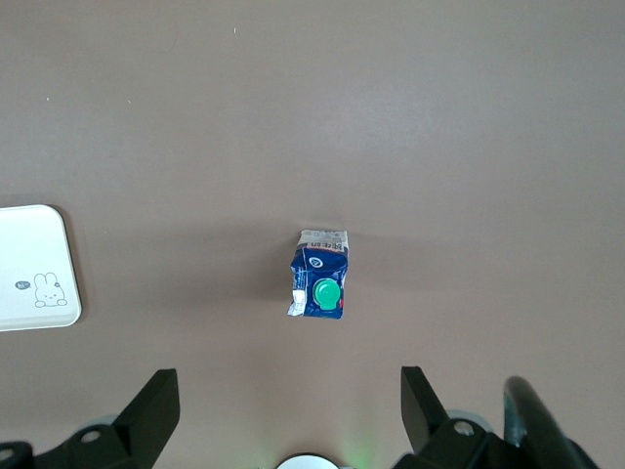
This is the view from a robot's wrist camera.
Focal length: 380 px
### Estimate, in the real 3D scene, the distance from the spot at pixel (x=447, y=295) to the spot at pixel (x=111, y=339). Use mm.
606 millimetres

### How far is the spot at pixel (x=329, y=98) away from the spot at pixel (x=499, y=398) (mm)?
603 millimetres

### Which one is less deep in the scene, the spot at pixel (x=111, y=339) or the spot at pixel (x=329, y=98)?
the spot at pixel (x=329, y=98)

